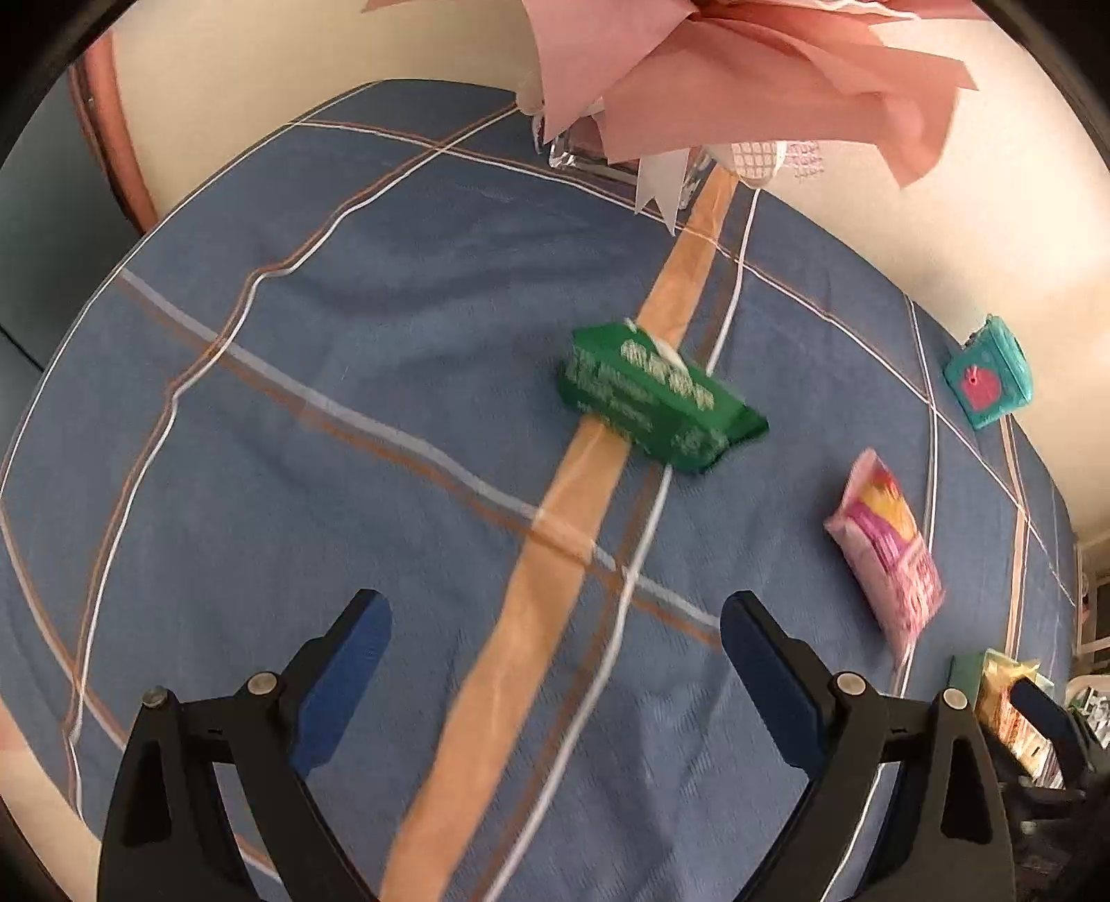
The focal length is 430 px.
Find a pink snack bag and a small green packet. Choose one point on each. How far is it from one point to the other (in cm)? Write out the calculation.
Pink snack bag: pixel (873, 524), depth ≈ 16.0 cm
Small green packet: pixel (618, 374), depth ≈ 15.1 cm
Difference across the image ≈ 14.2 cm
Depth difference = 16.0 - 15.1 = 0.9 cm
Total distance = √(difference across the image² + depth difference²) = √(14.2² + 0.9²) = 14.2 cm
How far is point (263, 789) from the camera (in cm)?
3.8
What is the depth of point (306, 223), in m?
0.20
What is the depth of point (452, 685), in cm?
13.8
